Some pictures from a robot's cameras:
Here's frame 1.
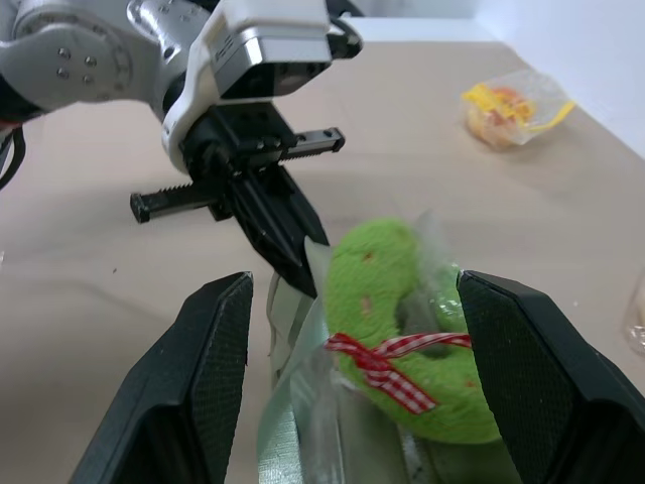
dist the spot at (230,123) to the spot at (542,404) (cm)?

About 16.4 cm

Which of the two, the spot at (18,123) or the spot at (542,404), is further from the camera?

The spot at (18,123)

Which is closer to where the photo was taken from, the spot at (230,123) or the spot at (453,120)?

The spot at (230,123)

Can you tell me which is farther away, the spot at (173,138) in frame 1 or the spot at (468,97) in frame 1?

The spot at (468,97) in frame 1

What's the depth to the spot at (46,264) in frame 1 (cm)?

About 31.3 cm

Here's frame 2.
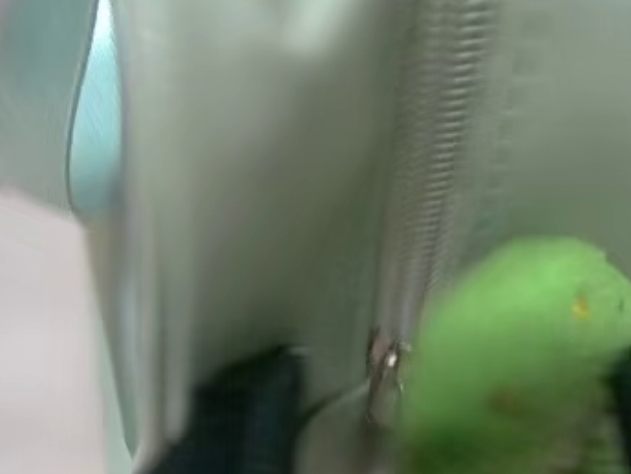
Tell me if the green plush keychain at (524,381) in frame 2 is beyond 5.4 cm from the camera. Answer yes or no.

Yes

